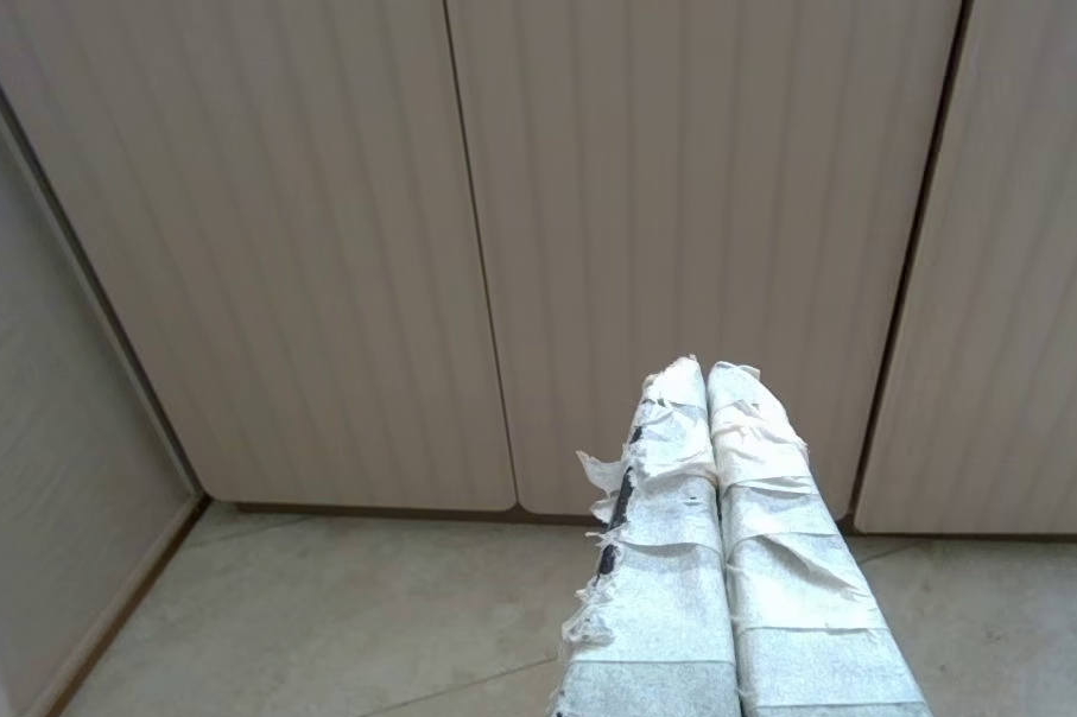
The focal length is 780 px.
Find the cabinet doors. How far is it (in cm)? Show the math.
Position in the image: (699, 238)
Endpoints: (485, 257), (904, 257)
Apparent span = 904 - 485 = 419 px
Actual span ≈ 41.7 cm
Distance = focal length × actual span / apparent span = 780 × 41.7 / 419 = 77.6 cm
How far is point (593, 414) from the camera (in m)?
0.910
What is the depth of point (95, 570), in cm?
90.7
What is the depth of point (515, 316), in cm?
82.8
